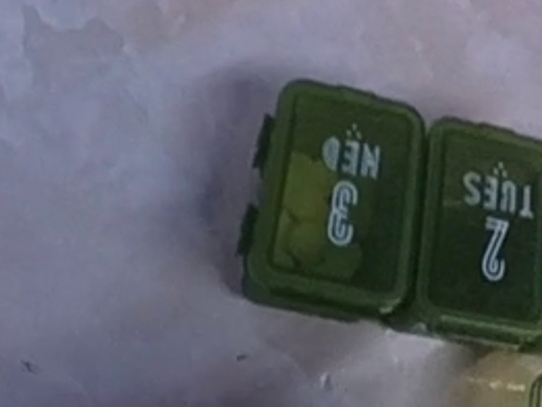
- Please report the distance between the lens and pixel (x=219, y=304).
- 144 millimeters from the camera.
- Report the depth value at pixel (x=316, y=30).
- Depth: 167 millimeters.
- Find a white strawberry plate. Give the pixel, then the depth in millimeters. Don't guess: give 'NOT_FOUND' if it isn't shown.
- NOT_FOUND
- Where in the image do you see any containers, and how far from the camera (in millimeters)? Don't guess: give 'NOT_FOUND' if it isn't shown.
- (x=418, y=221), 131 millimeters
